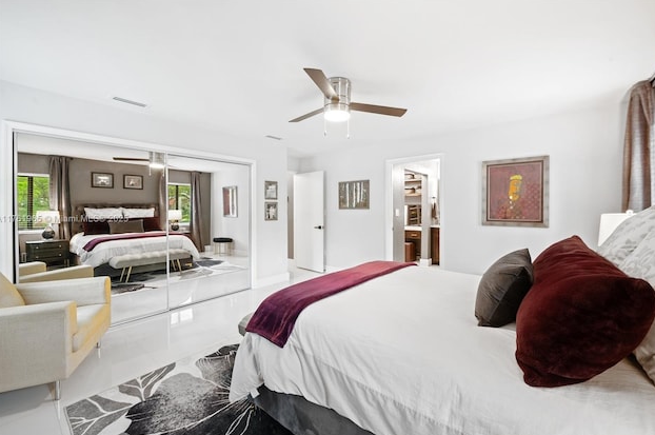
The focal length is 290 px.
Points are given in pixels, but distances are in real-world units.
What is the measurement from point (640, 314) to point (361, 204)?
4.72 m

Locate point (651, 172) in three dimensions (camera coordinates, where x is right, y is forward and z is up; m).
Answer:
(3.09, 2.76, 0.43)

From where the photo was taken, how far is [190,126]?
406cm

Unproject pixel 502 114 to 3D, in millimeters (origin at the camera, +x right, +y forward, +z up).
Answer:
(2173, 3611, 1276)

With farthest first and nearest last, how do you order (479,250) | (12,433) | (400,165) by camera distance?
(400,165), (479,250), (12,433)

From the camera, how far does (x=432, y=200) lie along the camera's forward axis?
22.8 feet

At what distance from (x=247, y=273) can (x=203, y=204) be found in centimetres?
135

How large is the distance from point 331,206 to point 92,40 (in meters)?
4.44

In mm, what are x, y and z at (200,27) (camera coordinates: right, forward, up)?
(-842, 1963, 1258)

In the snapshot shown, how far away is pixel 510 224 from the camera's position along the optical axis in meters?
3.95

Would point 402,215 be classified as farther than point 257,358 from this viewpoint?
Yes

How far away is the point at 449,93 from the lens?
118 inches

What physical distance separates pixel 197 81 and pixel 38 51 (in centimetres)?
109

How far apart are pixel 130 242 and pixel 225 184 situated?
1.50 m

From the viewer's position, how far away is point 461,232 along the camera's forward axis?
4.36m

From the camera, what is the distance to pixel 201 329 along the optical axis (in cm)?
325

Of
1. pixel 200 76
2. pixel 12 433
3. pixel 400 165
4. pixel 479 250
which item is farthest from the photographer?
pixel 400 165

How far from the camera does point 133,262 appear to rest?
369cm

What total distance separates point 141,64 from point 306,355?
2.59 m

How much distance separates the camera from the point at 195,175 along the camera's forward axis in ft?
13.9

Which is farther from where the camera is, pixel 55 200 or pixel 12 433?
pixel 55 200

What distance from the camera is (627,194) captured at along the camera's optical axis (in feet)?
9.81

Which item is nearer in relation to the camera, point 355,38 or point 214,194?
point 355,38
